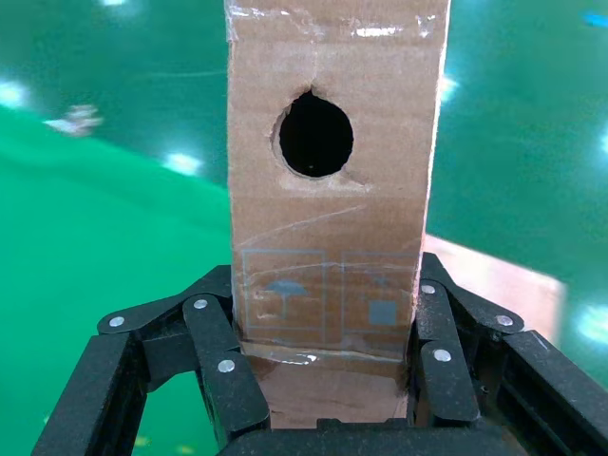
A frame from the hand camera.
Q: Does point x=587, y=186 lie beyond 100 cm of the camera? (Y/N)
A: N.
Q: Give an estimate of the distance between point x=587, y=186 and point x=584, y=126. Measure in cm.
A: Roughly 8.7 cm.
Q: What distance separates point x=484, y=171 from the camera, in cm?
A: Roughly 56.3 cm.
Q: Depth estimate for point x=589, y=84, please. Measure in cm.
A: Roughly 58.1 cm.
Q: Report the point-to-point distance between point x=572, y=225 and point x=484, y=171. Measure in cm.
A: Roughly 14.1 cm.
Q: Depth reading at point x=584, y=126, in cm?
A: Roughly 57.7 cm.
